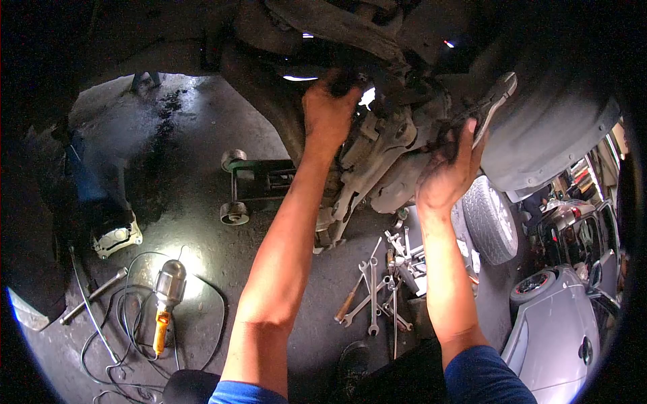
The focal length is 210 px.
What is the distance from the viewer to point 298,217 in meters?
0.26

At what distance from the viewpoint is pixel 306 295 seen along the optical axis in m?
0.64

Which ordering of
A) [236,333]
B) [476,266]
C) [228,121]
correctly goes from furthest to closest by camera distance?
[476,266] → [228,121] → [236,333]

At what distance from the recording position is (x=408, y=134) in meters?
0.21

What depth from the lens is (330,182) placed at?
374mm

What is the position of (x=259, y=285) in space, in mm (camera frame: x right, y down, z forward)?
(-72, 100, 243)

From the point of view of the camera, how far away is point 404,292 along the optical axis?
2.570 feet

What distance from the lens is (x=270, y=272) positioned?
0.25 meters

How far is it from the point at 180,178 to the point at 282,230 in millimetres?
591

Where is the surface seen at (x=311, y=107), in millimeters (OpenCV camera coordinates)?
(-7, -131, 257)

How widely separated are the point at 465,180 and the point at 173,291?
0.65 meters

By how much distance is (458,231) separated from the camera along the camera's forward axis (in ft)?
3.87

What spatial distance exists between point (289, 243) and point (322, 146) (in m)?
0.13

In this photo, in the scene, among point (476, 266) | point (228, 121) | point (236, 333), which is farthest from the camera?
point (476, 266)

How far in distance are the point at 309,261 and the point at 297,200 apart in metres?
0.09

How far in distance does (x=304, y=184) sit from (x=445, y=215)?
18.6cm

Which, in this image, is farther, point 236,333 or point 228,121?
point 228,121

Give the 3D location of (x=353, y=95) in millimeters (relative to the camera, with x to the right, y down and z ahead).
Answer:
(50, -152, 256)

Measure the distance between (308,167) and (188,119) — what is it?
80.6 centimetres

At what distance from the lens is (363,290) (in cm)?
71.0

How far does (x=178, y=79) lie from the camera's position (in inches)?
32.41
